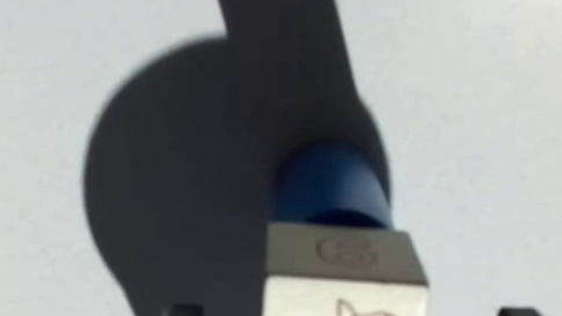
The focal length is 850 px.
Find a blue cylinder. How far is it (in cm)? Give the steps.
Location: (327, 188)
Edges: (276, 182), (383, 186)
Span in the image = sqrt((383 - 276)**2 + (186 - 182)**2) = 107 px
Physical span ~ 2.8 cm
Distance = focal length * physical span / span in the image = 850 * 2.8 / 107 = 22.2 cm
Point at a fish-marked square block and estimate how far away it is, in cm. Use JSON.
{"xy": [347, 280], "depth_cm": 15.5}
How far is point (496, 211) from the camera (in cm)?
24.0
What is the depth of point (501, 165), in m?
0.234
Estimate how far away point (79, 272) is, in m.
0.259
